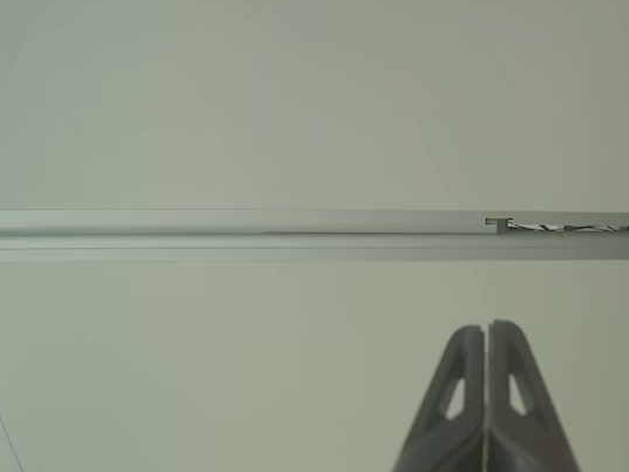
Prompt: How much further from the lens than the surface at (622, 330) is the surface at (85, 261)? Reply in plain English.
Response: The range offset of the surface at (85, 261) beyond the surface at (622, 330) is 19cm.

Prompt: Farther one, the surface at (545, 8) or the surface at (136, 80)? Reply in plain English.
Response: Of the surface at (545, 8) and the surface at (136, 80), the camera is farther from the surface at (136, 80).

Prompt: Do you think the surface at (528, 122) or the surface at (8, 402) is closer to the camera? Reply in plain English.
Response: Checking the surface at (528, 122) against the surface at (8, 402), the one with less depth is the surface at (528, 122).

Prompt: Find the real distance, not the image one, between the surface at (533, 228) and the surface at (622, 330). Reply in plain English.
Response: The surface at (622, 330) lies at a distance from the surface at (533, 228) of about 19cm.

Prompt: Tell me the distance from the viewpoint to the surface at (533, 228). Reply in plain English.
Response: Measured from the camera, the surface at (533, 228) is 68cm away.

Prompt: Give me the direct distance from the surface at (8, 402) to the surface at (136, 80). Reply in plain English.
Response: A straight line from the surface at (8, 402) to the surface at (136, 80) would be 55cm long.

